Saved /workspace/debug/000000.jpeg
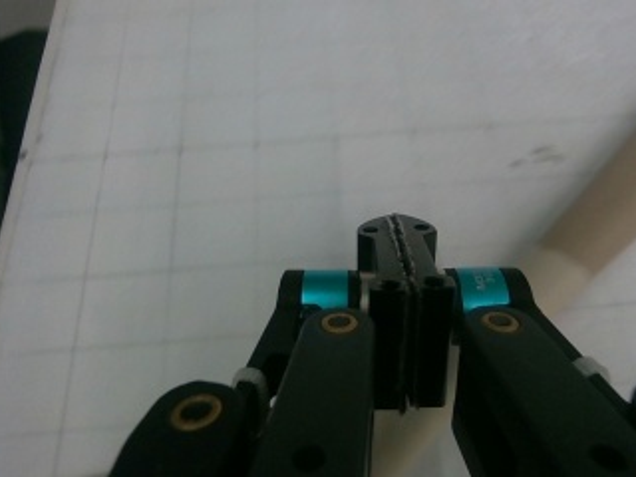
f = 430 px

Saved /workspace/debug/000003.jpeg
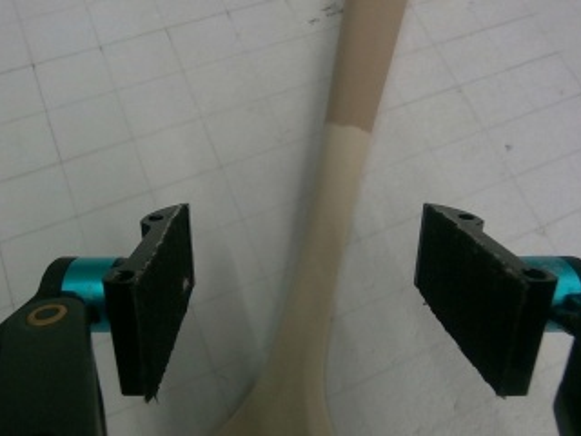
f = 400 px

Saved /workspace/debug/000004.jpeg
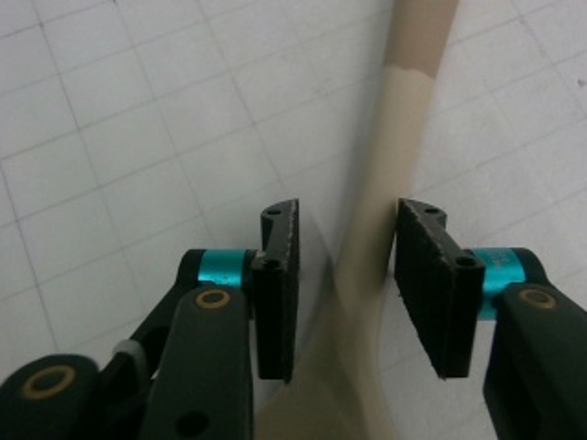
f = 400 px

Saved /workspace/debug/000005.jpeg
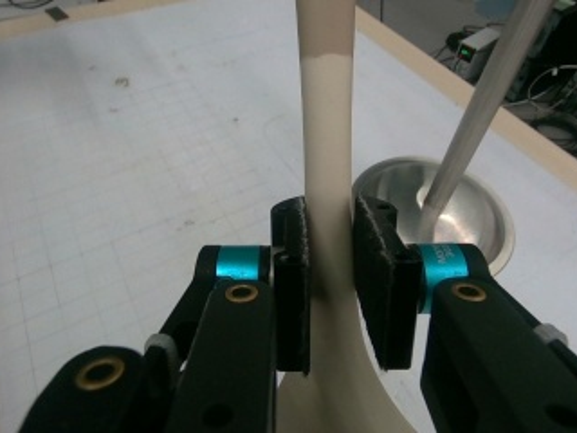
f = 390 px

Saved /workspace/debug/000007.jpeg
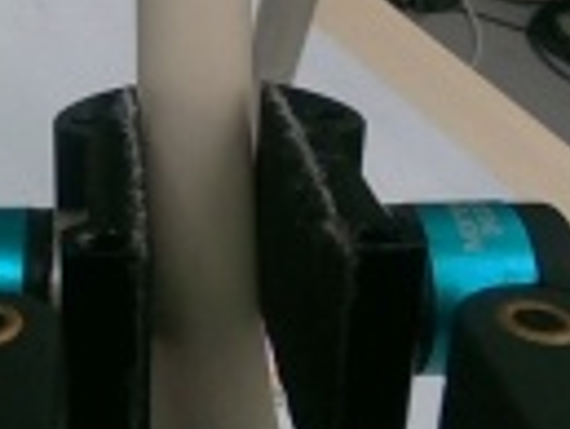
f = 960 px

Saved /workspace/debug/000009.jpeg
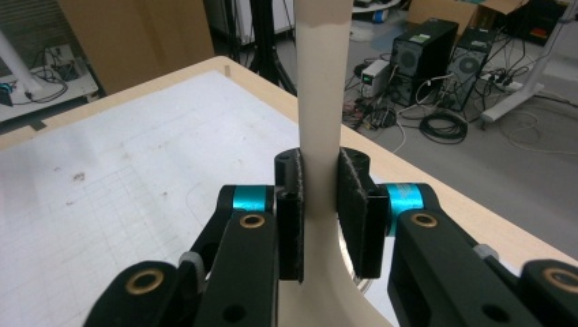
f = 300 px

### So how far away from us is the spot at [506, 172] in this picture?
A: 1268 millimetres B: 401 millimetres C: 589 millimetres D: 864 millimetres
A

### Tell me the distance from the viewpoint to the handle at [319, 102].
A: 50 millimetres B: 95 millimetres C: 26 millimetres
B

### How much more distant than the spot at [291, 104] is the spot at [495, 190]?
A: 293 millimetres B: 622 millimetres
B

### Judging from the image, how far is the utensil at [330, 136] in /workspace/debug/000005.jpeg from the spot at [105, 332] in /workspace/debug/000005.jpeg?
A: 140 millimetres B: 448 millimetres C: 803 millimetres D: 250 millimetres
D

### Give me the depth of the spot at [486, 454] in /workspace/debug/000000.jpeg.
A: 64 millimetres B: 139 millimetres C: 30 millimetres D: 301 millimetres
A

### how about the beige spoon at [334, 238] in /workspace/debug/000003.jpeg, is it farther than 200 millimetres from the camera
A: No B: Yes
A

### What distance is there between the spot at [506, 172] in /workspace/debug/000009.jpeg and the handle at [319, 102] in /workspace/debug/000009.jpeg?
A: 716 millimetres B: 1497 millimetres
B

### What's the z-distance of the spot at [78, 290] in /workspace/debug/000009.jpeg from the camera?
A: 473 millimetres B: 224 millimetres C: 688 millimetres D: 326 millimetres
D

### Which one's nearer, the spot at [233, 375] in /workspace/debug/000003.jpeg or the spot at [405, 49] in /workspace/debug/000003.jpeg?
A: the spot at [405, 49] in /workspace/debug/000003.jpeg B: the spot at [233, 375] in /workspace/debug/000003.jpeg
B

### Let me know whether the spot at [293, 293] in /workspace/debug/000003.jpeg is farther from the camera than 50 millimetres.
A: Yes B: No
A

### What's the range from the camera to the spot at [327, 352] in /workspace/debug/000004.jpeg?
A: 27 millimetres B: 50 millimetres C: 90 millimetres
C

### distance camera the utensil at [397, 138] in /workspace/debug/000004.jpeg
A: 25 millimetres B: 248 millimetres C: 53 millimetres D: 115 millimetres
D

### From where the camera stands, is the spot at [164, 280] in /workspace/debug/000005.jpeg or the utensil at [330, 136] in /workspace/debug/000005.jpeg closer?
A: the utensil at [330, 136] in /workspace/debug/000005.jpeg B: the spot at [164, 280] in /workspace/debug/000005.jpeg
A

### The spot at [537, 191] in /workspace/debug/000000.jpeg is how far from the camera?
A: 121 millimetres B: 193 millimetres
A

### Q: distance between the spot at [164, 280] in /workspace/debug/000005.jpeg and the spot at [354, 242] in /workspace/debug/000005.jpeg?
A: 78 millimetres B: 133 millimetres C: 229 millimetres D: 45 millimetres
C

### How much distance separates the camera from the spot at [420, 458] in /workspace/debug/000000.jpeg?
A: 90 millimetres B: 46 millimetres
A

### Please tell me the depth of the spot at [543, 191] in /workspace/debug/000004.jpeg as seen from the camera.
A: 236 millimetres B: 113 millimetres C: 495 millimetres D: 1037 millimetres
B

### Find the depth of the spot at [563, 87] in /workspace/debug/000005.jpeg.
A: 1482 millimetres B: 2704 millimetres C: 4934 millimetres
A

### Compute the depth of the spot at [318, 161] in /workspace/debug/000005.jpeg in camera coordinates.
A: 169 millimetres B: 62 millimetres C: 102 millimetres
C

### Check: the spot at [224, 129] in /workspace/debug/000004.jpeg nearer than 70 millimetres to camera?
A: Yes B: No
B

